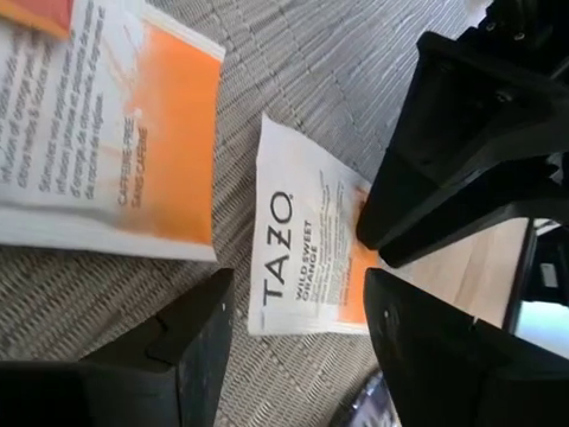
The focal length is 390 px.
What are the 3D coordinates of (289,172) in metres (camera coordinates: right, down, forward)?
(0.002, -0.014, 0.133)

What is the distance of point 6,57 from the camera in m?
0.07

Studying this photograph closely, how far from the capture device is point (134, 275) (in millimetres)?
89

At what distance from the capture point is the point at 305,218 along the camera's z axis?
13.8 cm

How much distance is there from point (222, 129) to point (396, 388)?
8.1 centimetres

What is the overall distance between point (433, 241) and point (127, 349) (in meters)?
0.15

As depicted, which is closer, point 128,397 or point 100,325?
point 128,397

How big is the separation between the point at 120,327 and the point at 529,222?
0.44 metres

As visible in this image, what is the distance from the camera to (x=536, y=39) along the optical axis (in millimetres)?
131

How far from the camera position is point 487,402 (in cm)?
6.3

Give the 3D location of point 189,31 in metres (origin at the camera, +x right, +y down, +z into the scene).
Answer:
(-0.026, -0.049, 0.102)

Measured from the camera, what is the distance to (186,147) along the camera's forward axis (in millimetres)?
99

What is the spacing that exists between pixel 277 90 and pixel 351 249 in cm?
7.1

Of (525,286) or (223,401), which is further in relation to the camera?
(525,286)

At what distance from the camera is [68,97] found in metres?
0.08

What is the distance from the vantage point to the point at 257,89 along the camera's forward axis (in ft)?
0.40

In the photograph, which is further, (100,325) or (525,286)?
(525,286)

